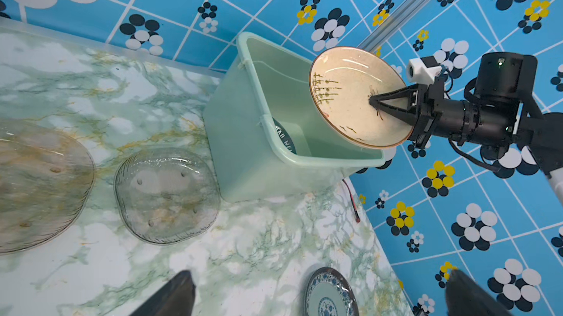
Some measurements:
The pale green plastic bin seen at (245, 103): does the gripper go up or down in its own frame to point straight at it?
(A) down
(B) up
A
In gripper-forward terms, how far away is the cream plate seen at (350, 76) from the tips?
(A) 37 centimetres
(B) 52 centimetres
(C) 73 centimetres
A
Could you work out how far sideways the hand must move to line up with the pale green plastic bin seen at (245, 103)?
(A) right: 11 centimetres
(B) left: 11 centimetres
B
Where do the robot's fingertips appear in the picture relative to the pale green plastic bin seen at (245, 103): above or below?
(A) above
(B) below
B
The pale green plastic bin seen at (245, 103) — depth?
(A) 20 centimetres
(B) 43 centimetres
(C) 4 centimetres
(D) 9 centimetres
B
